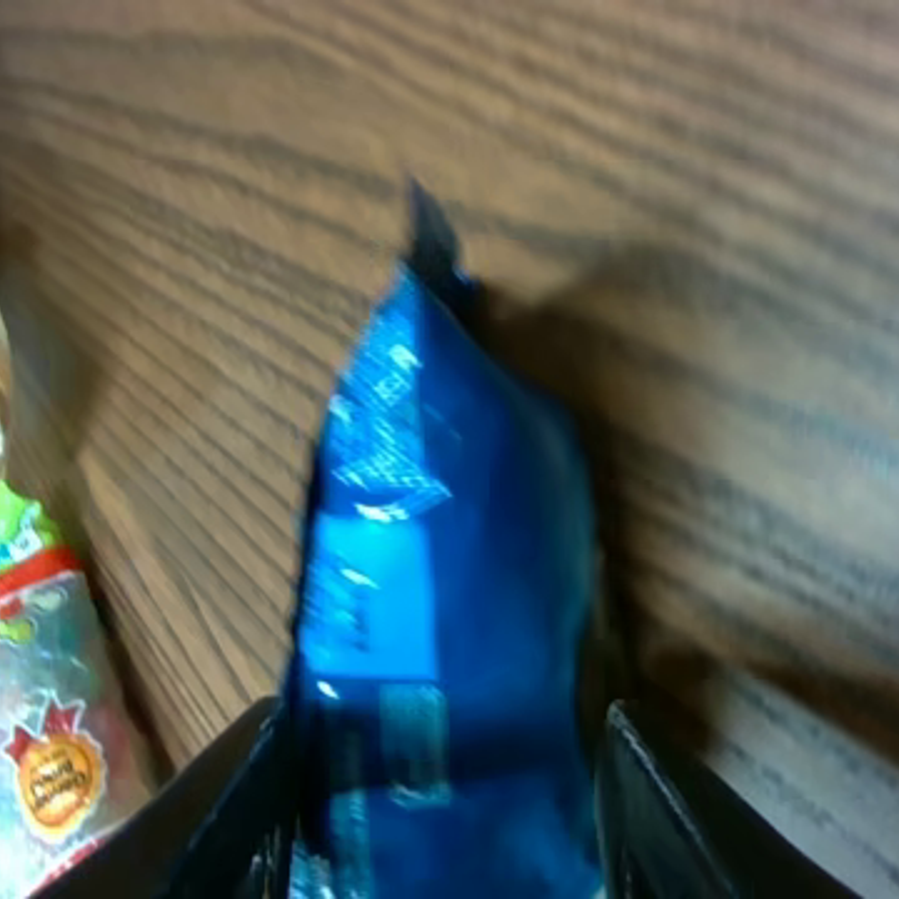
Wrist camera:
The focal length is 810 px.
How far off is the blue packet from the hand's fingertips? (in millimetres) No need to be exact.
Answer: 22
